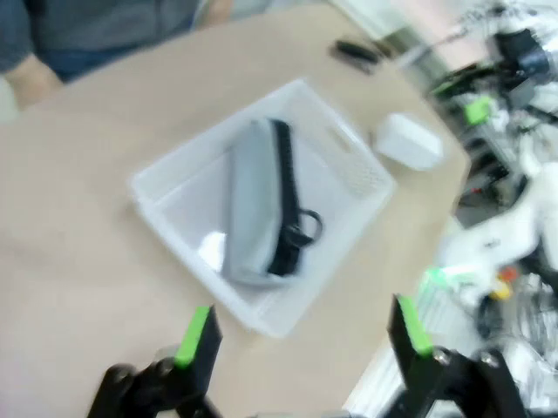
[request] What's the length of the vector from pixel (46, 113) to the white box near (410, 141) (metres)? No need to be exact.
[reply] 0.60 m
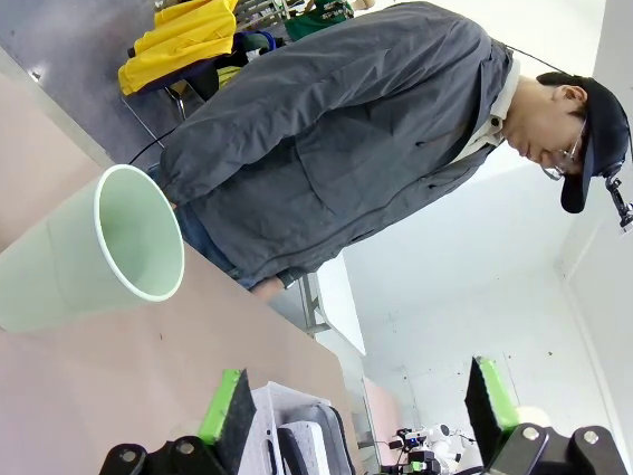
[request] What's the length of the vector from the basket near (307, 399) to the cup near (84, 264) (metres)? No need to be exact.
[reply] 0.54 m
